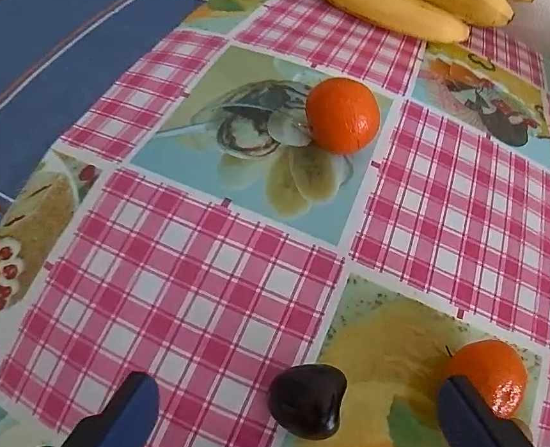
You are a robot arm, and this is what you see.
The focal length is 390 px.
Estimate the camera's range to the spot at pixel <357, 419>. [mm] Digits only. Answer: 141
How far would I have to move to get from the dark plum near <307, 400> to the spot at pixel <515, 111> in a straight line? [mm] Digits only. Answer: 261
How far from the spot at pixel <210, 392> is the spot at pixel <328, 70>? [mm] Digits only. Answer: 204
